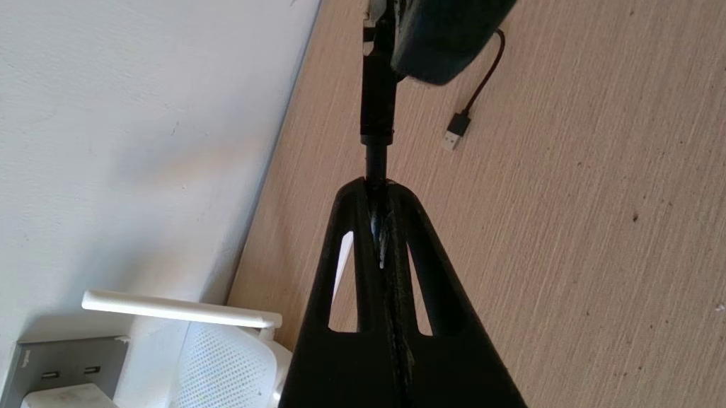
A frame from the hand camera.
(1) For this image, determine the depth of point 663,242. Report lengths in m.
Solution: roughly 0.331 m
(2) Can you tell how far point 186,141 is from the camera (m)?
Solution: roughly 0.410 m
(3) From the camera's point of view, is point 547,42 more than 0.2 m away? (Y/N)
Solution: Y
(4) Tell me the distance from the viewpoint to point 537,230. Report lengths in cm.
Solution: roughly 37.8 cm
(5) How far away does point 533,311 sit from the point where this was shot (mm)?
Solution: roughly 366 mm
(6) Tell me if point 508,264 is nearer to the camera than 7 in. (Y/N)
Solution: N
